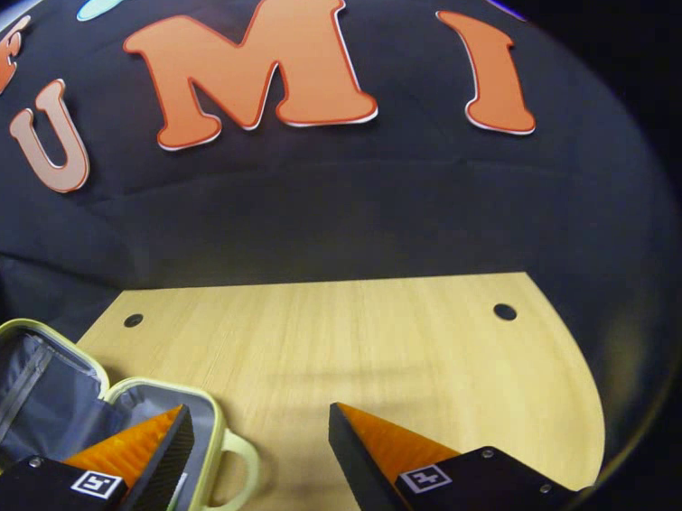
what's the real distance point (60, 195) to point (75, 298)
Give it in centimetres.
approx 38.7 cm
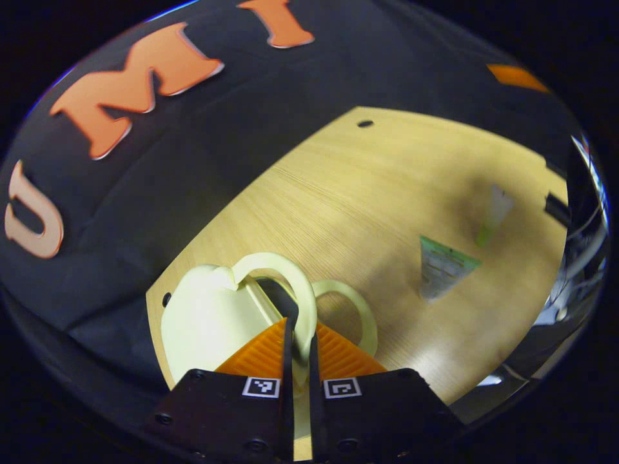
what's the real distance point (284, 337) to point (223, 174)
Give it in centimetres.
approx 57.5 cm
